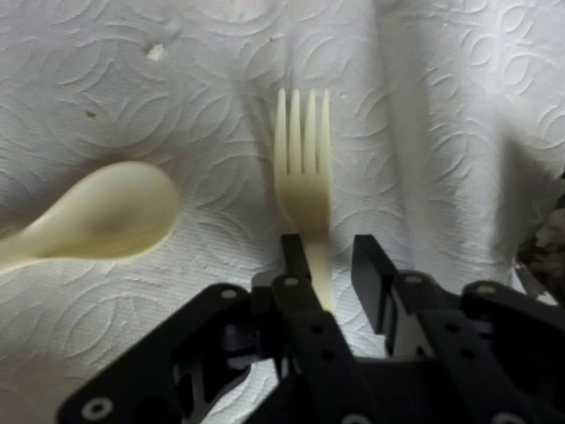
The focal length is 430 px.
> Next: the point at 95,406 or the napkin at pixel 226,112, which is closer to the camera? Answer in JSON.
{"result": "point at 95,406"}
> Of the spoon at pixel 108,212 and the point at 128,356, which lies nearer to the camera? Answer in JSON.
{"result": "point at 128,356"}
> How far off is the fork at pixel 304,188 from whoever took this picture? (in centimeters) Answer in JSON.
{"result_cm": 17.7}
